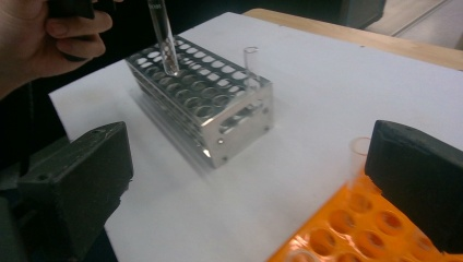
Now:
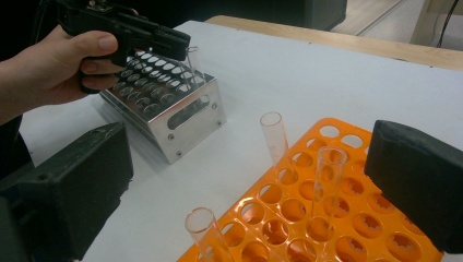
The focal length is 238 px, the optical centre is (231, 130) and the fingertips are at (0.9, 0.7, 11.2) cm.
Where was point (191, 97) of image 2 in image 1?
[245, 101]
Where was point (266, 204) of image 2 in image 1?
[339, 234]
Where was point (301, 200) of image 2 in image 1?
[379, 233]
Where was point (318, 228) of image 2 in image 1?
out of view
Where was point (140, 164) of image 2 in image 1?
[182, 166]
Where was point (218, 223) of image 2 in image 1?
[284, 247]
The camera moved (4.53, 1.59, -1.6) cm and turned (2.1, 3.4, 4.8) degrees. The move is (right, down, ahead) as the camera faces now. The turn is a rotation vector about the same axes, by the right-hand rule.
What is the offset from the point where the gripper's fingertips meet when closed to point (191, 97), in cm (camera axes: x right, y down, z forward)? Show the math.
Match in image 1: (245, 101)
Lens distortion: small
Without the rotation = (245, 101) rotated by (-2.1, -3.4, -4.8) degrees = (229, 109)
Disparity in x = 229 - 191 = 38 px
Pixels from centre = 229 - 231 = -2 px
Depth = (focal length × move right - pixels from centre × move ahead) / disparity = (238 × 4.53 - (-2) × (-1.6)) / 38 = (1078.14 - 3.2) / 38 = 1074.94 / 38 = 28.3 cm
Right of the camera = (x - centre x) × depth / focal length = (191 - 231) × 28.3 / 238 = -4.8 cm
Down from the camera = (y - centre y) × depth / focal length = (97 - 130) × 28.3 / 238 = -3.9 cm
Offset = (right, down, depth) - fingertips = (-4.8, -3.9, 28.3) - (0.9, 0.7, 11.2) = (-5.7, -4.6, 17.1) cm
If I closed now, would that point be between the fingertips? no
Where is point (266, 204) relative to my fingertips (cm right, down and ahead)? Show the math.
Match in image 1: (339, 234)
Lens distortion: small
Without the rotation = (339, 234) rotated by (-2.1, -3.4, -4.8) degrees = (332, 233)
Disparity in x = 332 - 266 = 66 px
Pixels from centre = 332 - 231 = 101 px
Depth = (focal length × move right - pixels from centre × move ahead) / disparity = (238 × 4.53 - 101 × (-1.6)) / 66 = (1078.14 - (-161.6)) / 66 = 1239.74 / 66 = 18.8 cm
Right of the camera = (x - centre x) × depth / focal length = (266 - 231) × 18.8 / 238 = 2.8 cm
Down from the camera = (y - centre y) × depth / focal length = (204 - 130) × 18.8 / 238 = 5.8 cm
Offset = (right, down, depth) - fingertips = (2.8, 5.8, 18.8) - (0.9, 0.7, 11.2) = (1.9, 5.1, 7.6) cm
If I closed now, would that point be between the fingertips? no
